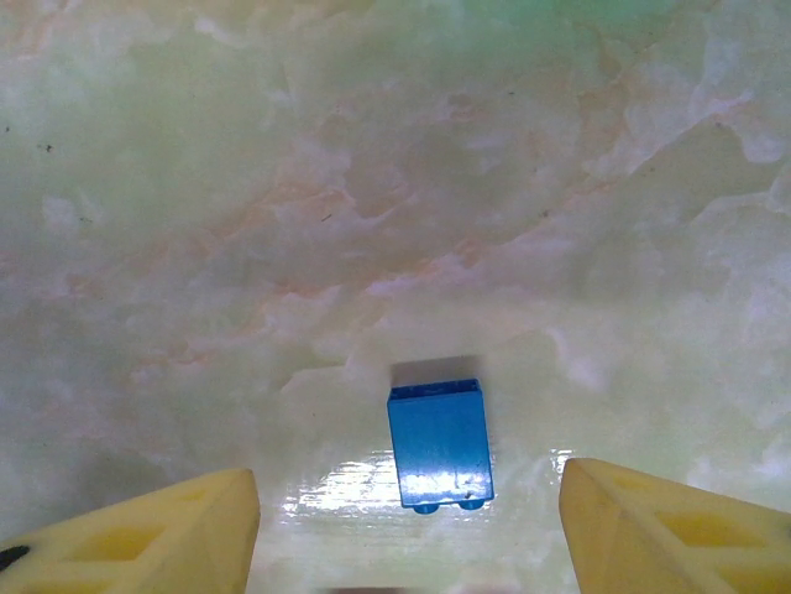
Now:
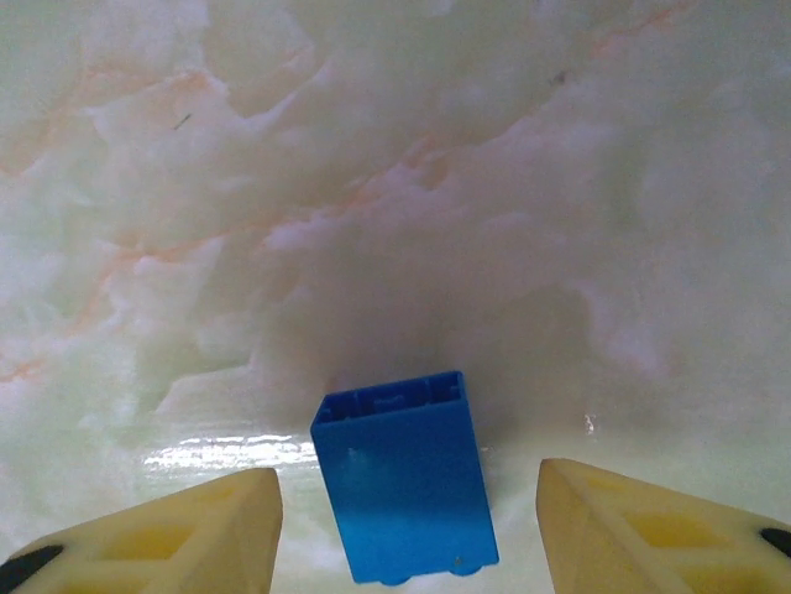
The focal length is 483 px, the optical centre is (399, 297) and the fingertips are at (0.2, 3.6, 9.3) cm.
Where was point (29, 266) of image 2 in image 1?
[217, 293]
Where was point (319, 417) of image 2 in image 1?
[390, 398]
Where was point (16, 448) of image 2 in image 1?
[185, 409]
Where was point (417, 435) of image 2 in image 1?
[450, 411]
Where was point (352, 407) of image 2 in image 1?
[410, 394]
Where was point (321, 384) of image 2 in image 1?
[389, 381]
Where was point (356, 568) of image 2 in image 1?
[404, 497]
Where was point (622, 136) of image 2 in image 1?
[578, 248]
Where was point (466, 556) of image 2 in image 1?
[473, 494]
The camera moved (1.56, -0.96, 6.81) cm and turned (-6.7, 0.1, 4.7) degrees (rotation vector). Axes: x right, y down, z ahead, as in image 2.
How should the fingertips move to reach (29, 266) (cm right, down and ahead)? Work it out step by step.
In image 1: (217, 293)
Lens distortion: small
With the camera's turn undone = (217, 293) rotated by (6.7, -0.1, -4.7) degrees = (213, 251)
Parallax in x = 213 - 29 = 184 px
Pixels from centre = 213 - 399 = -186 px
Depth = (focal length * move right - pixels from centre * move ahead) / parallax = (483 * 1.56 - (-186) * 6.81) / 184 = (753.48 - (-1266.66)) / 184 = 2020.14 / 184 = 11.0 cm
Right of the camera ~ -8.6 cm
Down from the camera ~ -0.7 cm
From the fingertips = (right, down, depth) - fingertips = (-8.6, -0.7, 11.0) - (0.2, 3.6, 9.3) = (-8.8, -4.3, 1.7) cm
Between the fingers? no
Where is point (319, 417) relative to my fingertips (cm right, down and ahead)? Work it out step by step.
In image 1: (390, 398)
Lens distortion: small
With the camera's turn undone = (390, 398) rotated by (6.7, -0.1, -4.7) degrees = (395, 341)
Parallax in x = 395 - 319 = 76 px
Pixels from centre = 395 - 399 = -4 px
Depth = (focal length * move right - pixels from centre * move ahead) / parallax = (483 * 1.56 - (-4) * 6.81) / 76 = (753.48 - (-27.24)) / 76 = 780.72 / 76 = 10.3 cm
Right of the camera = (x - centre x) * depth / focal length = (319 - 399) * 10.3 / 483 = -1.7 cm
Down from the camera = (y - centre y) * depth / focal length = (417 - 297) * 10.3 / 483 = 2.6 cm
From the fingertips = (right, down, depth) - fingertips = (-1.7, 2.6, 10.3) - (0.2, 3.6, 9.3) = (-1.9, -1.0, 1.0) cm
Between the fingers? maybe
